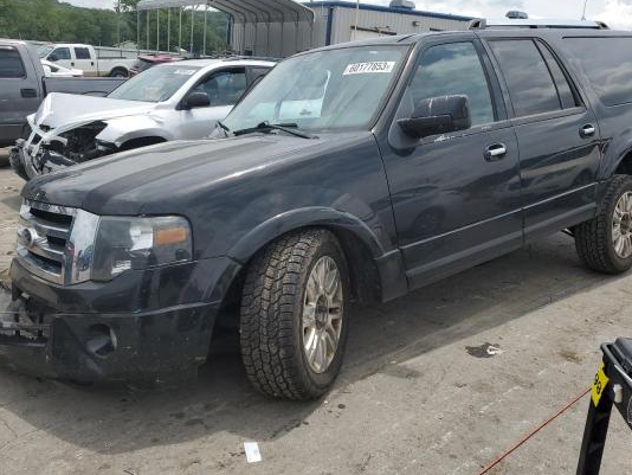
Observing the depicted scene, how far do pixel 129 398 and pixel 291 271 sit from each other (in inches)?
44.7

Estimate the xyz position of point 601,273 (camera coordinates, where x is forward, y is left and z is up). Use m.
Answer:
(5.38, -2.35, -0.29)

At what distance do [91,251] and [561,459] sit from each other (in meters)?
2.25

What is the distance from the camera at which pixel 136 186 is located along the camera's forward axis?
9.76ft

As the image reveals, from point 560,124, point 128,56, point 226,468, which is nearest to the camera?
point 226,468

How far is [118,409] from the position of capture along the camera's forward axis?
3278mm

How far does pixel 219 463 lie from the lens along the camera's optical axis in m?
2.82

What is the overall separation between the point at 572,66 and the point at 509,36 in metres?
0.67

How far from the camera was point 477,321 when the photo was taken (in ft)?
14.5

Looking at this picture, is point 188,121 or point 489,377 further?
point 188,121

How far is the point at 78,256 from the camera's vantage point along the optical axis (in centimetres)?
288

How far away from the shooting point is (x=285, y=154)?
327 centimetres

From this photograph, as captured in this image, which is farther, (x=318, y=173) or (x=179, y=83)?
(x=179, y=83)

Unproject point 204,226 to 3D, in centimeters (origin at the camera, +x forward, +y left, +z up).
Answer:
(288, 49, 5)

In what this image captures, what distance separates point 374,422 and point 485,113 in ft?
6.97

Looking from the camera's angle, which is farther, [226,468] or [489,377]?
[489,377]

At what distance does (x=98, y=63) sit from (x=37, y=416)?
3198cm

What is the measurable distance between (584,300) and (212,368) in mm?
2849

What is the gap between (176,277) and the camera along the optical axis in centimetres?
283

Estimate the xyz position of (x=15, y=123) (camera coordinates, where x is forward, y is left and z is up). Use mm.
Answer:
(9938, 4544, 1722)

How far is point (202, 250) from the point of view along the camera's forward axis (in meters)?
2.87

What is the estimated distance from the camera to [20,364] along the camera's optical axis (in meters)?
3.11

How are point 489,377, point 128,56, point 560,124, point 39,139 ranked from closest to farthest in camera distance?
point 489,377
point 560,124
point 39,139
point 128,56
